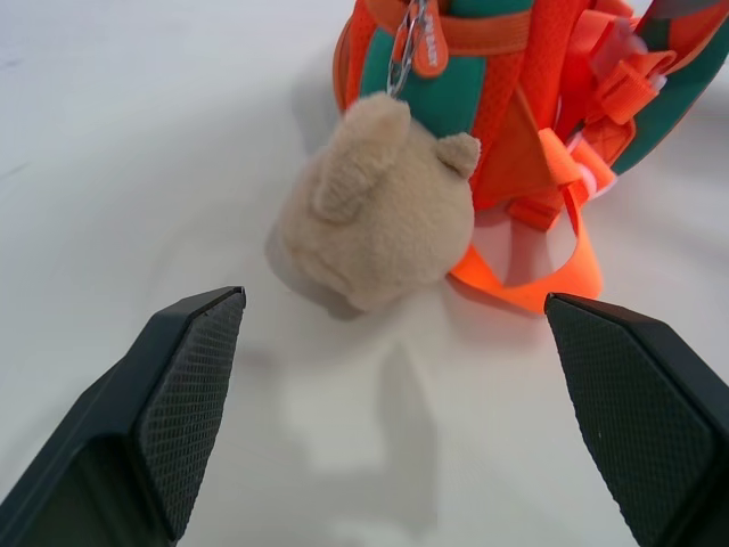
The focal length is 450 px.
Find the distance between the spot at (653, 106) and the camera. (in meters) The spot at (653, 106) sits about 0.209 m away.
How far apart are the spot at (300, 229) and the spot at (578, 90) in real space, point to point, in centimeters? That's roughly 15.6 cm.
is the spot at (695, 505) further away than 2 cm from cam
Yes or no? yes
